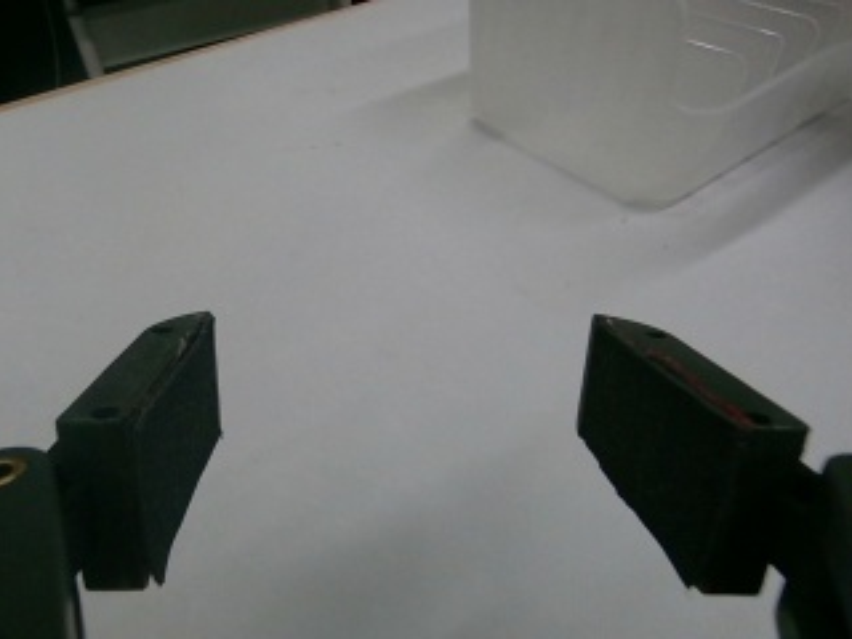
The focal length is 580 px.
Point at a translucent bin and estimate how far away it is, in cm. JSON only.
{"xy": [642, 89], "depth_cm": 22.6}
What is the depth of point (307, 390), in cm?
20.2
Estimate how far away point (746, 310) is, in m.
0.22
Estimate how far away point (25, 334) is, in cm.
23.0
